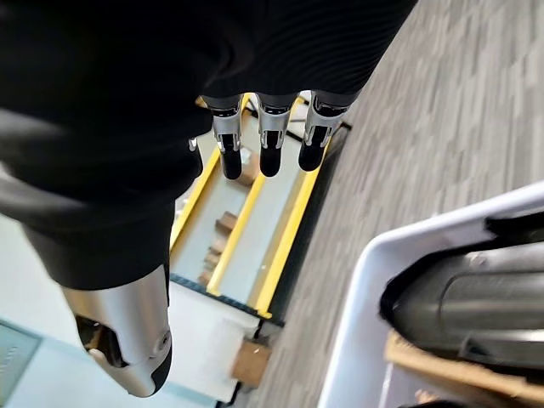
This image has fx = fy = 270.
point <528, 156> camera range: 76 centimeters.
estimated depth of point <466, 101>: 107 centimeters.
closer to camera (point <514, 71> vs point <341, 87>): Point <341, 87>.
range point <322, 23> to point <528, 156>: 104 centimeters.
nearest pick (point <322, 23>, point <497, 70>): Point <322, 23>.
